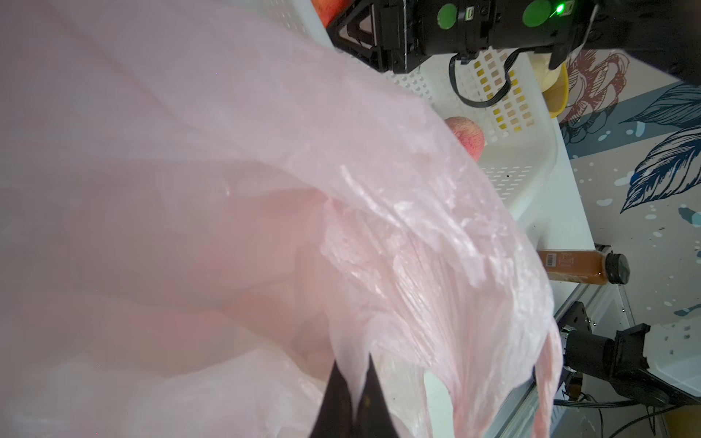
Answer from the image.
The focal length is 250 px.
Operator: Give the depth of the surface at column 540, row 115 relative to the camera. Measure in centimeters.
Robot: about 30.4 centimeters
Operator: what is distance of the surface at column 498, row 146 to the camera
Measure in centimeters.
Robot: about 34.5 centimeters
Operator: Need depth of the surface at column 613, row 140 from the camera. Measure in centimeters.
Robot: about 54.0 centimeters
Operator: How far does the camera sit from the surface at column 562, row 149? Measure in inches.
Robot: about 21.3 inches
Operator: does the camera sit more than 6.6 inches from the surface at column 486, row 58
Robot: yes
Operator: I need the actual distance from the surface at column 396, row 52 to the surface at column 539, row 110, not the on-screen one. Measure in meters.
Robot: about 0.219 meters
